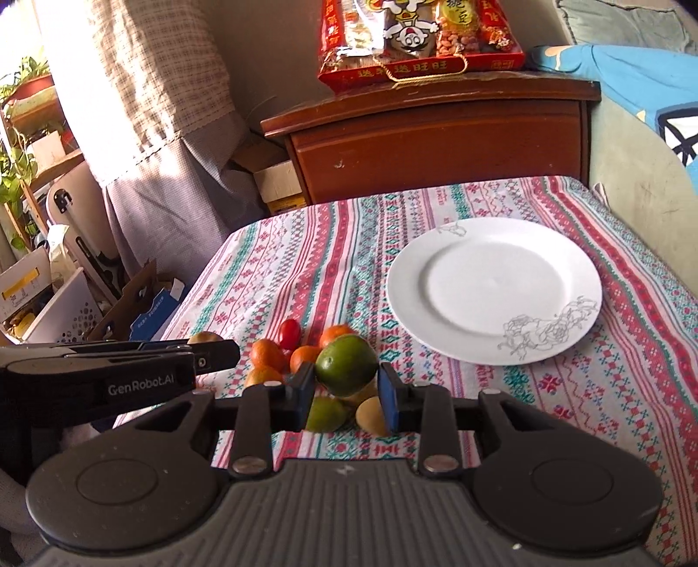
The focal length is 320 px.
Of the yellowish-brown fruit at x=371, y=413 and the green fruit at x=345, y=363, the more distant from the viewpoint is the yellowish-brown fruit.
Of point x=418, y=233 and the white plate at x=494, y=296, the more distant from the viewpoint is point x=418, y=233.
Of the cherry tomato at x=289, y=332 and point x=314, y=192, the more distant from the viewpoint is point x=314, y=192.
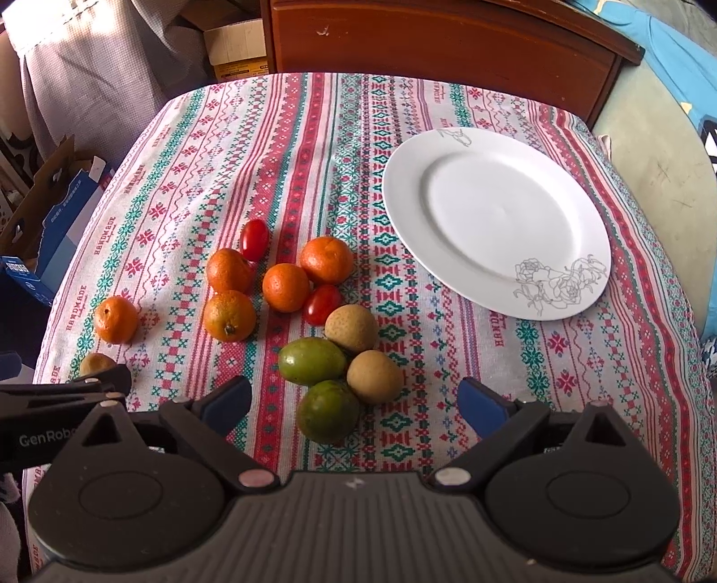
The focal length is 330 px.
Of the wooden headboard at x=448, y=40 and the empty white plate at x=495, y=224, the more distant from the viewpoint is the wooden headboard.
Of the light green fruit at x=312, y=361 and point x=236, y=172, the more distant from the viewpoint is point x=236, y=172.
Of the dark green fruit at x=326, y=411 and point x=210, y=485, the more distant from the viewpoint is the dark green fruit at x=326, y=411.
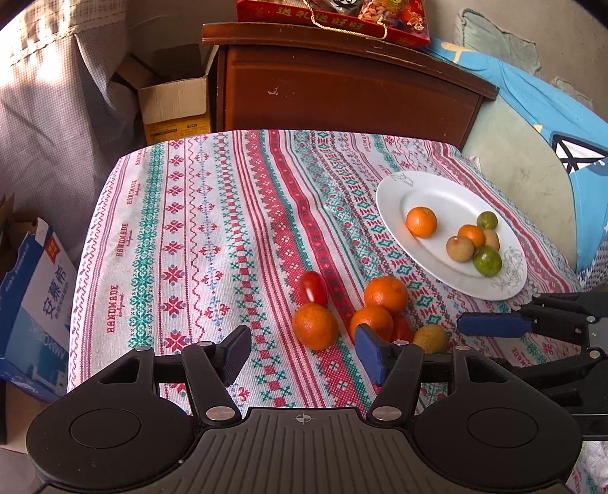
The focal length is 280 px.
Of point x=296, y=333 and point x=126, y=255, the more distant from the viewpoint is point x=126, y=255.
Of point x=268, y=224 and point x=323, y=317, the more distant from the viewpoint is point x=268, y=224.
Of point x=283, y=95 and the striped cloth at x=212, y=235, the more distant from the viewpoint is point x=283, y=95.
